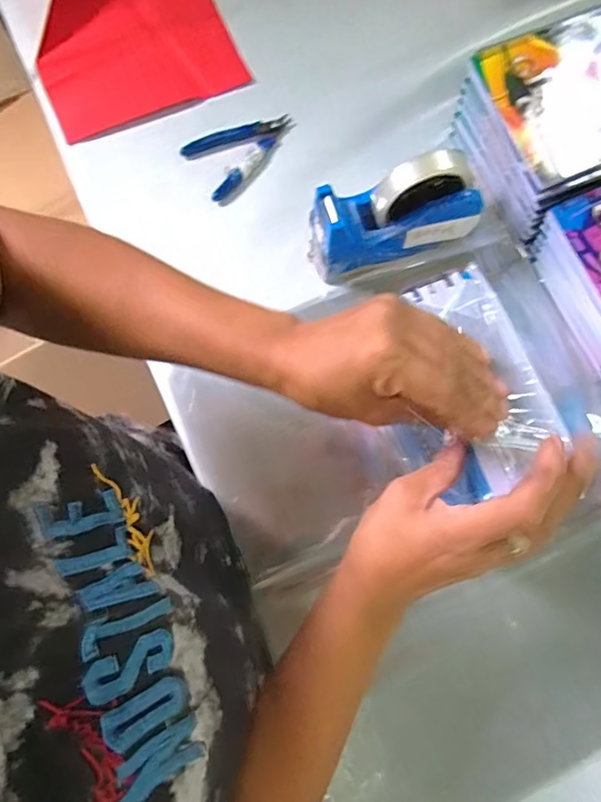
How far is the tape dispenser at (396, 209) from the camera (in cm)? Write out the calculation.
Edge pixels: (310, 243), (479, 190)
Physical size: about 16.6 cm
Size in the image = sqrt((479 - 310)^2 + (243 - 190)^2) = 177 px
Focal length: about 510 px
Depth = focal length * physical size / size in the image = 510 * 16.6 / 177 = 47.8 cm
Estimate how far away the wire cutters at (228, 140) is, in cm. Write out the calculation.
Edge pixels: (180, 154), (291, 120)
Physical size: about 12.4 cm
Size in the image = sqrt((291 - 180)^2 + (154 - 120)^2) = 116 px
Depth = focal length * physical size / size in the image = 510 * 12.4 / 116 = 54.5 cm
